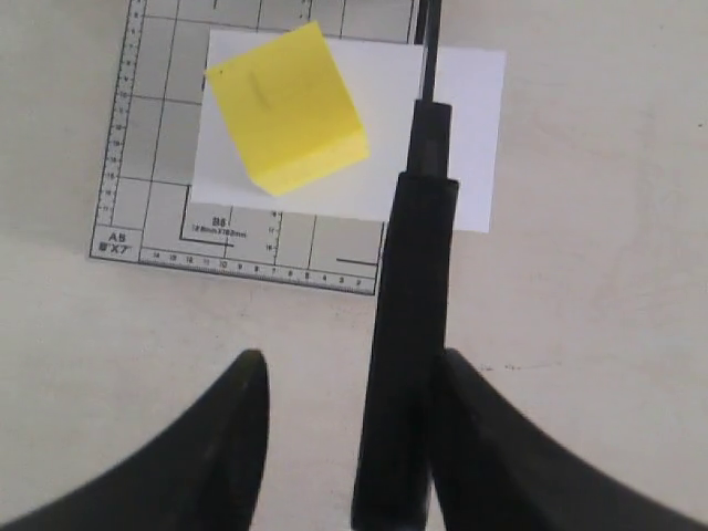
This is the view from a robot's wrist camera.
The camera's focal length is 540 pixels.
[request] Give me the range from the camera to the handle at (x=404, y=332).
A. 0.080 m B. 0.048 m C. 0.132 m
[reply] C
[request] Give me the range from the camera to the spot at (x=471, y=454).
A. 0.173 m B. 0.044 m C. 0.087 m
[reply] C
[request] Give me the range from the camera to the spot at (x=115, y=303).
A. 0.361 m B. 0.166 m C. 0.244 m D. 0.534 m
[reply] A
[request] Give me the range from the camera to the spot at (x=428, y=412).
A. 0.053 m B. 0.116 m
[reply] B
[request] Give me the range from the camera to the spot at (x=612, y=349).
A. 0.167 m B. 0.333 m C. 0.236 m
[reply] B
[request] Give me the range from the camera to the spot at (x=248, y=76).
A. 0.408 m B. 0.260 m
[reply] B
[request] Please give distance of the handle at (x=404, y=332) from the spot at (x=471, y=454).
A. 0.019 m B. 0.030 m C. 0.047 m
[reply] C
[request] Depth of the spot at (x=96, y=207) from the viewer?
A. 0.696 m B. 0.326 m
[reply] B
